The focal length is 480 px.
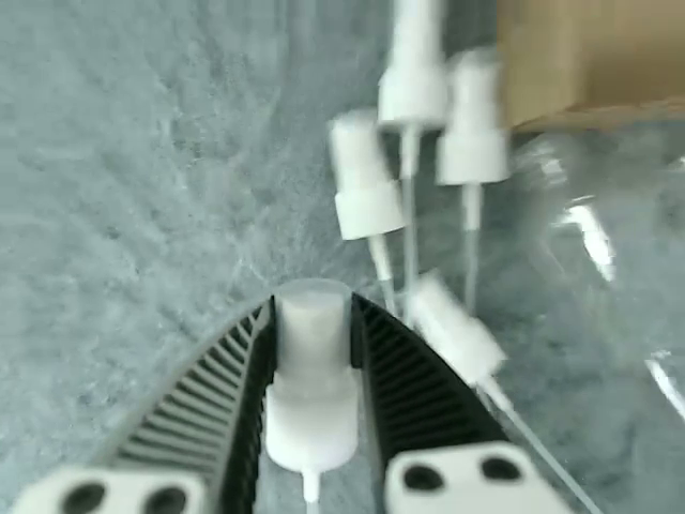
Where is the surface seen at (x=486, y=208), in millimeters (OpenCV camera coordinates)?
(49, -18, 163)

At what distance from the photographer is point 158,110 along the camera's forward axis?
159mm

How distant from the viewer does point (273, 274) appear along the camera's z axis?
171 mm

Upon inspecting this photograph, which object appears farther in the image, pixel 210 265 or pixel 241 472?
pixel 210 265

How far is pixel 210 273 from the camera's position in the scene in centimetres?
17.2

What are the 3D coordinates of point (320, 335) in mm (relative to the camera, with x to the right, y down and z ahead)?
(-6, 19, 123)

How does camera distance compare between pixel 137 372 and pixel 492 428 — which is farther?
pixel 137 372

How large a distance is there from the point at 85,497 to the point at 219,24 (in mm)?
136

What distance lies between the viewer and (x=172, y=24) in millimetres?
152

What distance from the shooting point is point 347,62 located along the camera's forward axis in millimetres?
153

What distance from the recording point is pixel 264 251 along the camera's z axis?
0.169m

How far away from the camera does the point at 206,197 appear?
0.543 feet

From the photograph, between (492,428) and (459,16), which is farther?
(459,16)

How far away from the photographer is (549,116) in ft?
0.416

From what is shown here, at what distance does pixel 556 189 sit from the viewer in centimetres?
16.0

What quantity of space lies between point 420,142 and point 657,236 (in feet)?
0.282

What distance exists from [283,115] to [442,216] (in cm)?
6.3

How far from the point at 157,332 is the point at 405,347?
10.5cm

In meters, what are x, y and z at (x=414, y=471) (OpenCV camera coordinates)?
(0.011, 0.033, 0.076)

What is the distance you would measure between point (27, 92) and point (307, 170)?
0.313 ft
